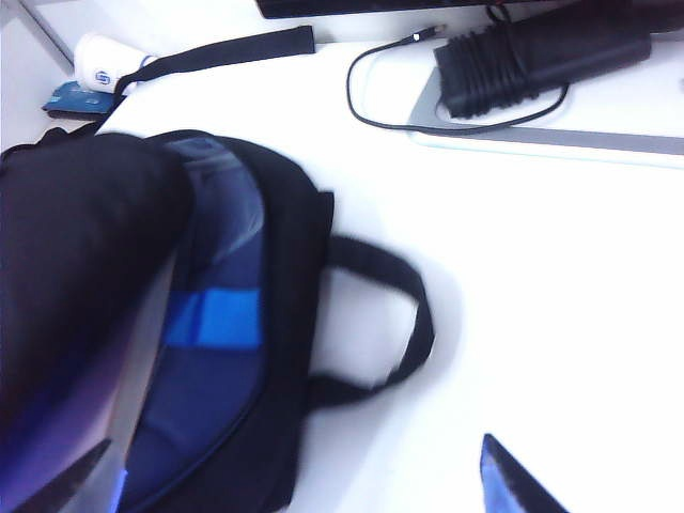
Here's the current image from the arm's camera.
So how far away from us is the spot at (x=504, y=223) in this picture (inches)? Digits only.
12.6
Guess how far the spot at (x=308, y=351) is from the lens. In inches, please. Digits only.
11.3
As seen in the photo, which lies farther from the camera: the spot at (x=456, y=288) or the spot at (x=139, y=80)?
spot at (x=139, y=80)
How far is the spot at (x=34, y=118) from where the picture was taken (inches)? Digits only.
27.4
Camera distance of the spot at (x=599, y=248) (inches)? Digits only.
11.4
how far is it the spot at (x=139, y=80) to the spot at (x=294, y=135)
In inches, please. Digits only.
11.0
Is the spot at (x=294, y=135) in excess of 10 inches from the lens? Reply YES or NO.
YES
